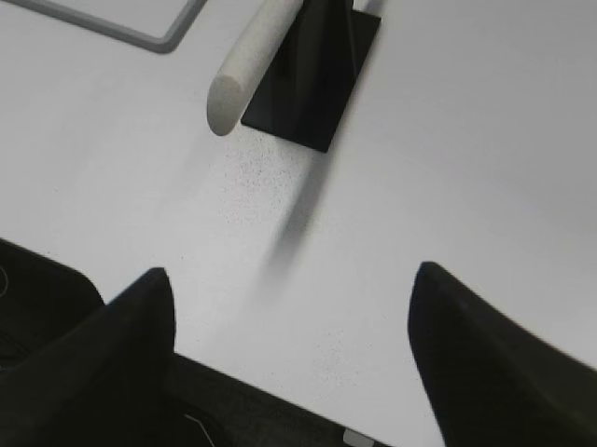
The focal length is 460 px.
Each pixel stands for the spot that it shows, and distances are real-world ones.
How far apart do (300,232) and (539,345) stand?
0.279 meters

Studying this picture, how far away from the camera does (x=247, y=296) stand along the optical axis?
33.4cm

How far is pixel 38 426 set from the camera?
2.30 inches

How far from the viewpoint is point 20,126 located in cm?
38.4

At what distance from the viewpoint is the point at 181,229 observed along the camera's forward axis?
1.159ft

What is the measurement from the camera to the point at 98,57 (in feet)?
1.365

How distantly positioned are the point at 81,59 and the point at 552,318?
44.4 centimetres

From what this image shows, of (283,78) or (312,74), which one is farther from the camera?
(312,74)

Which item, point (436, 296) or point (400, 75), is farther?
point (400, 75)

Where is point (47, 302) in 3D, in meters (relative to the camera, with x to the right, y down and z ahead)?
(-0.193, 0.073, 0.352)

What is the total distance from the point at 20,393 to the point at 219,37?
41.2cm

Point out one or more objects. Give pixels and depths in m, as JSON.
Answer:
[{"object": "knife handle", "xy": [247, 63], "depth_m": 0.228}]

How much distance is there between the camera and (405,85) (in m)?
0.419

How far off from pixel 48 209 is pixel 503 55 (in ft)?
1.381

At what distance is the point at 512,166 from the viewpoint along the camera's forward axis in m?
0.389

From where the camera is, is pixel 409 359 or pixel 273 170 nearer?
pixel 409 359

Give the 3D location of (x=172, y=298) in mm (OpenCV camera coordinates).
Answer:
(-32, 23, 115)

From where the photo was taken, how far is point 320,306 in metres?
0.334
